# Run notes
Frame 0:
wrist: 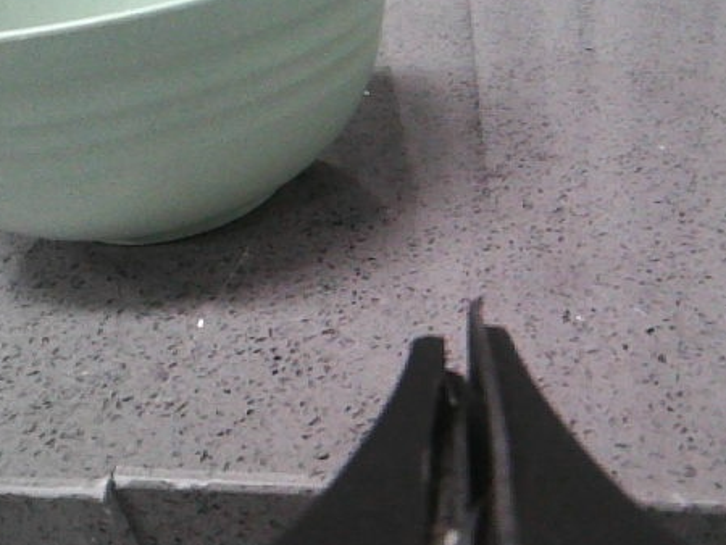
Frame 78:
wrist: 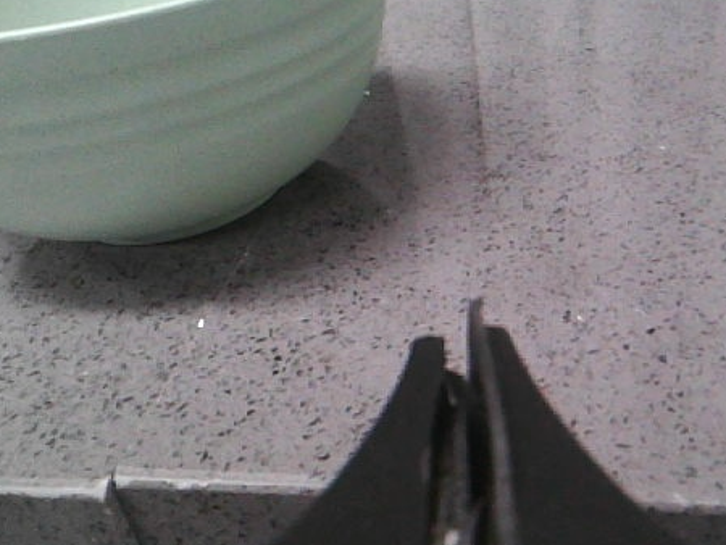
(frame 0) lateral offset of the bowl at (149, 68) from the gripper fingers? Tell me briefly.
That's 8.1 centimeters to the left.
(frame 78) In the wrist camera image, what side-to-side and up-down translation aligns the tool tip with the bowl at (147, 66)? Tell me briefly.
Approximately 8.1 centimeters to the left and 2.5 centimeters up.
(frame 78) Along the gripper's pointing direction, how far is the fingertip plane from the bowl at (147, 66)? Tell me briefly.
I'd say 10.4 centimeters.
